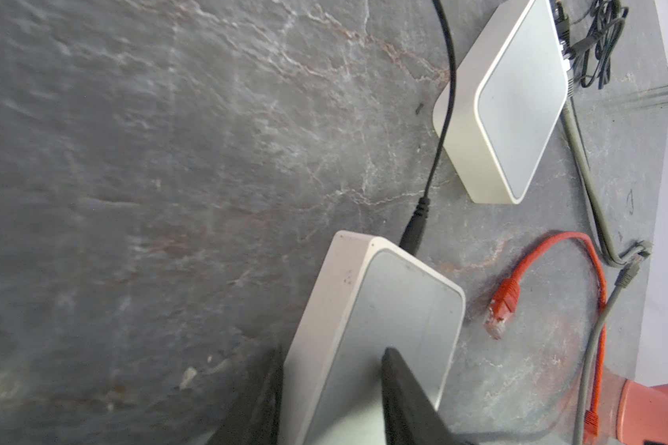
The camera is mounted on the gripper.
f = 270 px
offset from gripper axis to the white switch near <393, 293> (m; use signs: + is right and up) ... (0.024, 0.025)
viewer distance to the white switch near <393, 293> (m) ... 0.091
